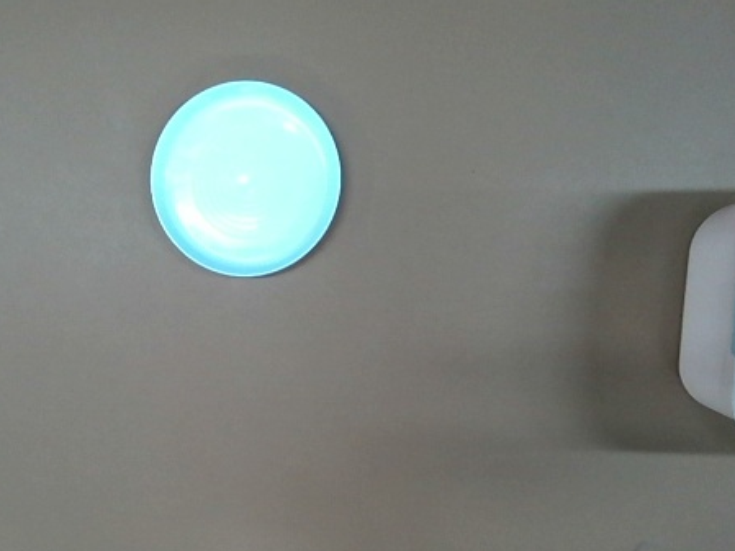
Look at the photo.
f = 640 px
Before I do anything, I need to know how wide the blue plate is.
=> about 0.184 meters
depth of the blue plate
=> about 0.621 meters
